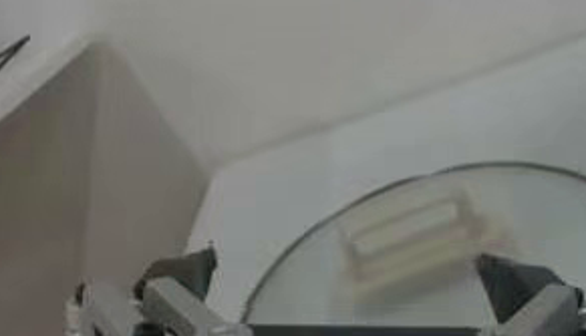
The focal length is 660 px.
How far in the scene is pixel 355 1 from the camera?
687 mm

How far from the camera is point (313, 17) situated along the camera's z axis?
699 millimetres

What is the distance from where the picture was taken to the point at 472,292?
42.3 centimetres

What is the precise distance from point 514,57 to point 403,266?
0.362m

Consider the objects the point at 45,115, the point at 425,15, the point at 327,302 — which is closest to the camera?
the point at 327,302

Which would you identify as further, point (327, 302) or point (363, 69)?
point (363, 69)

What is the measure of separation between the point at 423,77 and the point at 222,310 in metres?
0.344

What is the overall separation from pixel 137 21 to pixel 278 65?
0.528ft

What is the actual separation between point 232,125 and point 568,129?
374mm

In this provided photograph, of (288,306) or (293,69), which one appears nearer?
(288,306)

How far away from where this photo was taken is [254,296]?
20.72 inches

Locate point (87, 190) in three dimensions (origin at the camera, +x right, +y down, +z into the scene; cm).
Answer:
(-24.8, 2.5, 82.1)

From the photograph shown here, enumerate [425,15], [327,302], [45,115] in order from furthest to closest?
1. [45,115]
2. [425,15]
3. [327,302]

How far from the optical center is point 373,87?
0.729 metres

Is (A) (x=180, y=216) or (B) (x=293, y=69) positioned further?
(A) (x=180, y=216)

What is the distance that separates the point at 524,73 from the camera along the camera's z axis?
0.656 m

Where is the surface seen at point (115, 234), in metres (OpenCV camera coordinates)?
(-0.220, 0.080, 0.846)

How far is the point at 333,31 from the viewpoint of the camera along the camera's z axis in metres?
0.704

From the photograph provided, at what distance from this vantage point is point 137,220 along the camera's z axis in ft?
2.738

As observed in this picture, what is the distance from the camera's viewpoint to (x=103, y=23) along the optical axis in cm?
72.4

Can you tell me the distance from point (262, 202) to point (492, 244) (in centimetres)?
28.5

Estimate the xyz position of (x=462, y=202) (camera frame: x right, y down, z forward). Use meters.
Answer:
(0.110, 0.022, 0.429)

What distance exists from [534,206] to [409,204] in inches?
4.29
